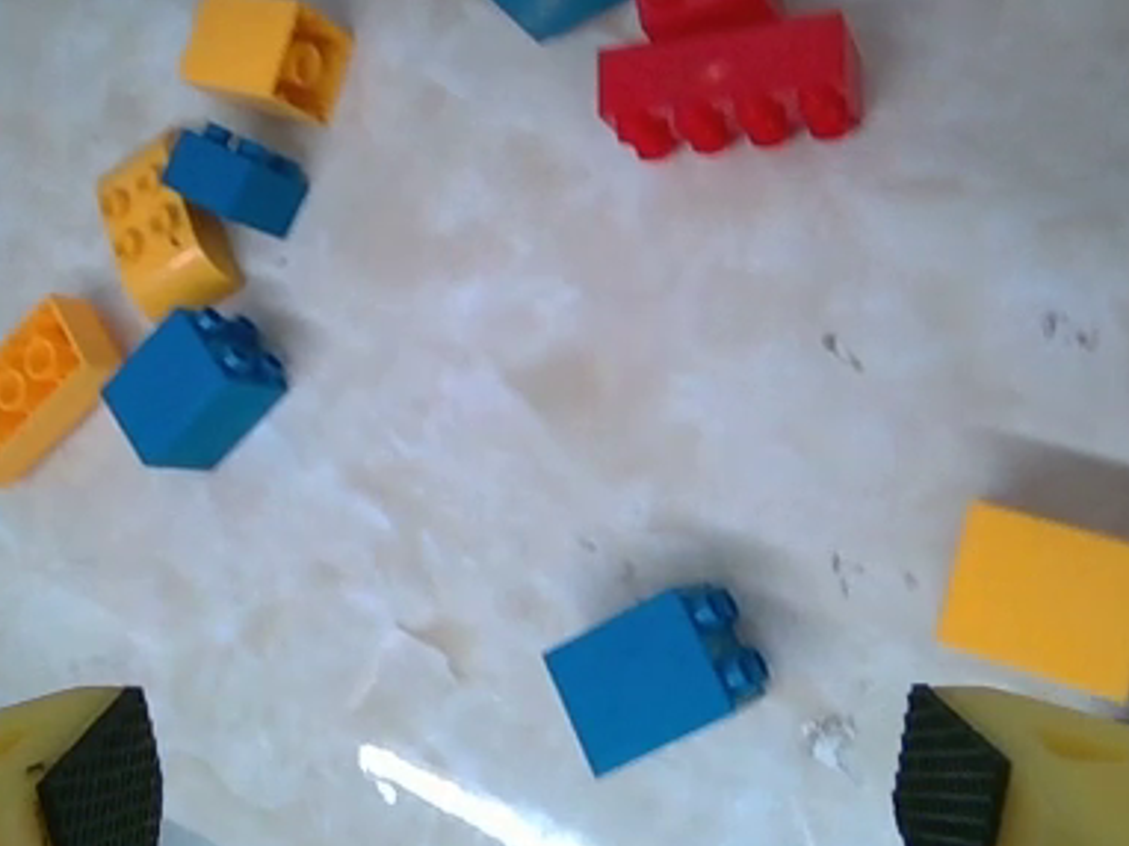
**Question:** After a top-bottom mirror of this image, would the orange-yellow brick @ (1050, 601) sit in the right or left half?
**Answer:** right

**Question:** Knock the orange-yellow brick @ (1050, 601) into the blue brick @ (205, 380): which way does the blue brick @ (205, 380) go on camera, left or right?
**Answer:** left

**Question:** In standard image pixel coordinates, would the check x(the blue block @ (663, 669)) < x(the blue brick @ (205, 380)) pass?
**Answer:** no

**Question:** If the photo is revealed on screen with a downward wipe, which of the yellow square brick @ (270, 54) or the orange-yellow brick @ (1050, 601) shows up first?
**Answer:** the yellow square brick

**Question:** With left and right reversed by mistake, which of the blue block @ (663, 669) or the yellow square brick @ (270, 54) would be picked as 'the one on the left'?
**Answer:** the blue block

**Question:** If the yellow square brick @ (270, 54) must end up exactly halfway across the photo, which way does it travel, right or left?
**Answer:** right

